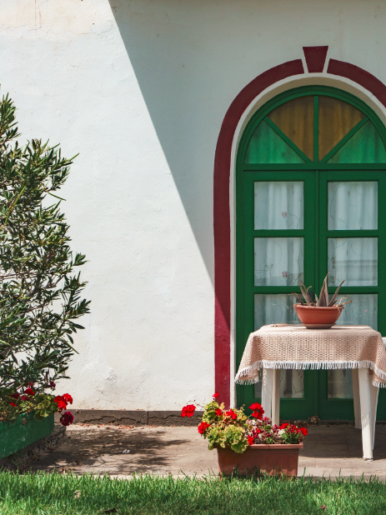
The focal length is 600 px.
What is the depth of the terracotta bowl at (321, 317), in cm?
448.8
